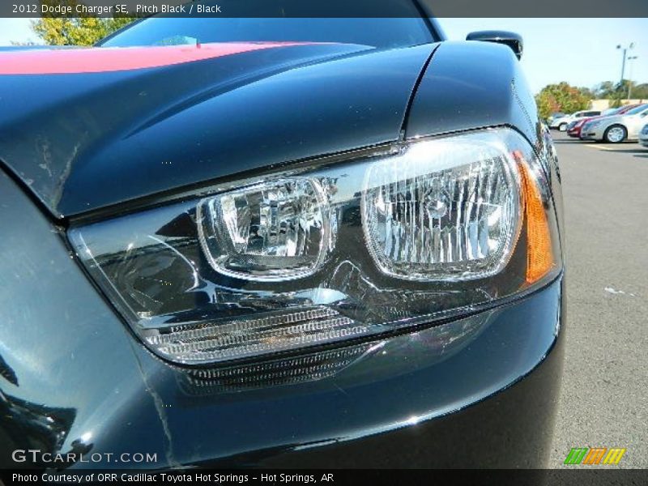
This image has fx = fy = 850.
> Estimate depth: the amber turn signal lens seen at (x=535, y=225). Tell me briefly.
The amber turn signal lens seen at (x=535, y=225) appears at a camera distance of 97.5 cm.
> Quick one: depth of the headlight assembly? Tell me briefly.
The headlight assembly appears at a camera distance of 92.9 cm.
